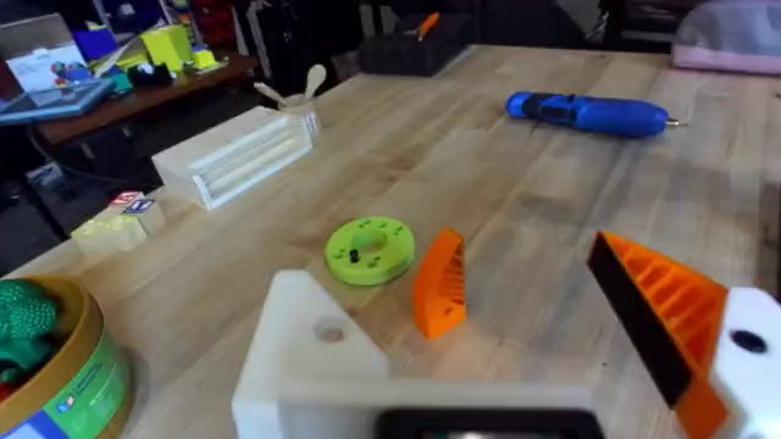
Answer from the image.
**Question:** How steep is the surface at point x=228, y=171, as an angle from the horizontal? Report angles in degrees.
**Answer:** 61°

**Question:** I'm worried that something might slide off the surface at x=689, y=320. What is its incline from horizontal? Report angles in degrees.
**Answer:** 11°

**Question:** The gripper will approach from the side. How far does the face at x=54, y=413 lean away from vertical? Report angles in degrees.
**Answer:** 2°

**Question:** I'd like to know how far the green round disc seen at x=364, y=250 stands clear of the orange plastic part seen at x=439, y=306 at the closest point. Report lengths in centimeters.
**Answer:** 6.0 centimetres

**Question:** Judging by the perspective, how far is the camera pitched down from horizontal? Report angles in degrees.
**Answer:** 36°

